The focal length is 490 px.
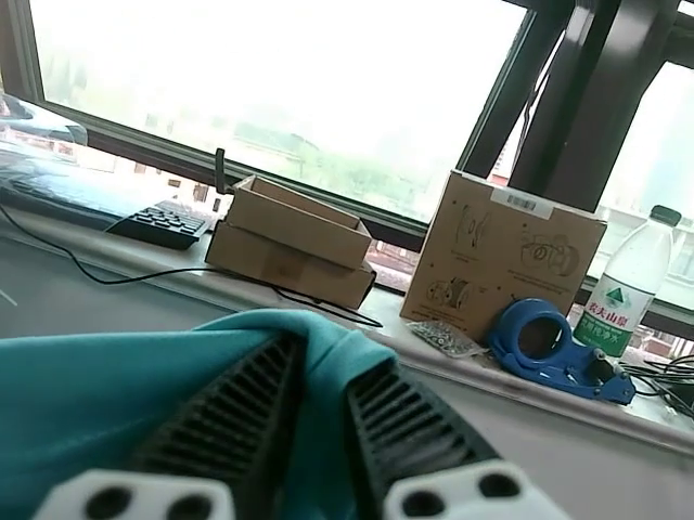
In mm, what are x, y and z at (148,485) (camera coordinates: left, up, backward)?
(31, -33, -72)

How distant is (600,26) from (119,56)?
879mm

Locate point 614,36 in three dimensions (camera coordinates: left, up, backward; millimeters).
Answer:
(-314, 274, -599)

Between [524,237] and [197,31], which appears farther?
[197,31]

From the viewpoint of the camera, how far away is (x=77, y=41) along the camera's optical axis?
988mm

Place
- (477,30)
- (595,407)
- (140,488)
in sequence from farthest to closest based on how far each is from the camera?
(477,30), (595,407), (140,488)

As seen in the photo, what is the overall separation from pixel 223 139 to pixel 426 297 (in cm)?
61.5

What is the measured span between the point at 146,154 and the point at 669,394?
0.998 metres

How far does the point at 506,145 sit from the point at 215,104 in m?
0.586

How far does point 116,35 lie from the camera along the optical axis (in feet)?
3.204

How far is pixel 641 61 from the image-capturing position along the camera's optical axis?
1.974 ft

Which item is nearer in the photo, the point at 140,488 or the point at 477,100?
the point at 140,488

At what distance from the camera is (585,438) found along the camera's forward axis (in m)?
0.572

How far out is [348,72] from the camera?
3.104 feet

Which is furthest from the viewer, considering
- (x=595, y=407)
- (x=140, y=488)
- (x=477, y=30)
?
(x=477, y=30)

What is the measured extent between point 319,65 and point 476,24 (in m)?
0.299

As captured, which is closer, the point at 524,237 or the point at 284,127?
the point at 524,237

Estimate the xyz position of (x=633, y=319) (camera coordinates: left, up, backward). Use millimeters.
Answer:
(-357, -76, -635)

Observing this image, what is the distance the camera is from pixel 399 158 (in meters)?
0.989

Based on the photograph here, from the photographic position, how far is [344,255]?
1.941ft

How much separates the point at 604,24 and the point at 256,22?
62.1 cm

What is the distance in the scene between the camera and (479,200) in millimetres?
593

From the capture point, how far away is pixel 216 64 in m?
0.976
